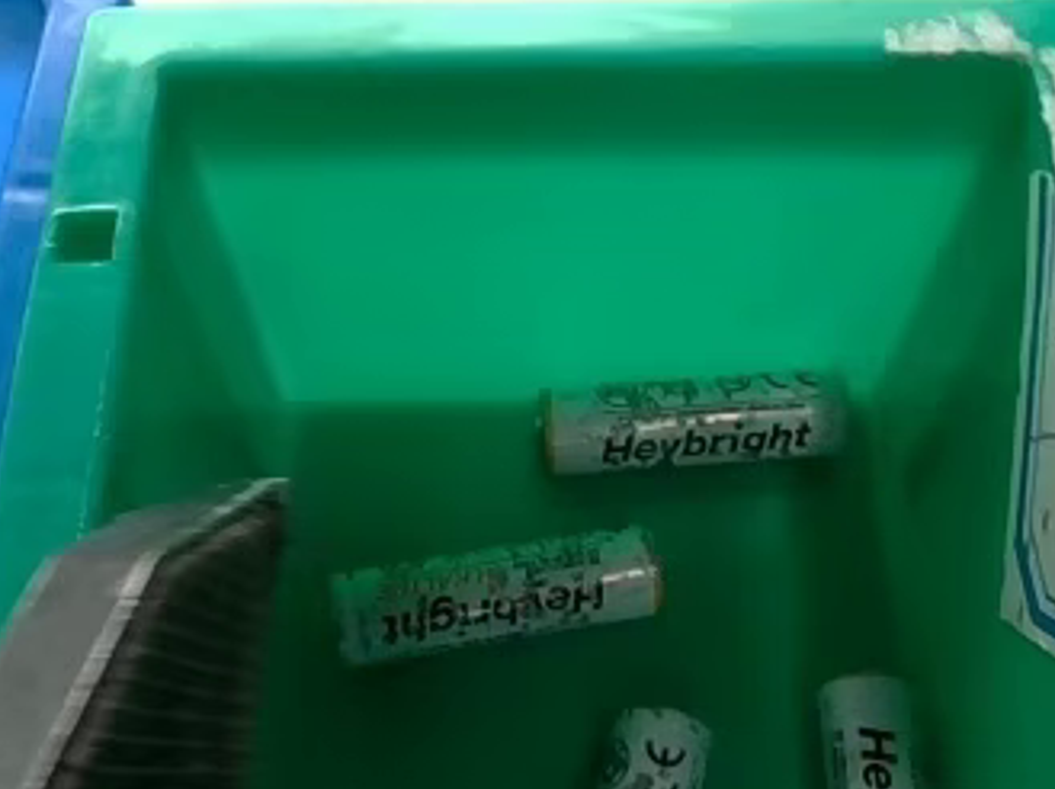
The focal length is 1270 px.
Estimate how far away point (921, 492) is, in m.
0.190
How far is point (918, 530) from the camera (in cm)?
19.1
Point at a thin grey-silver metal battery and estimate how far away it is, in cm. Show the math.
Pixel: (764, 418)
Opposite edges: (546, 431), (844, 412)
Span in pixels = √((844 - 546)² + (431 - 412)²) = 299 px
True span ≈ 4.9 cm
Depth = focal length · true span / span in pixels = 1270 · 4.9 / 299 = 20.8 cm
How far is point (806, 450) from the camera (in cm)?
20.7
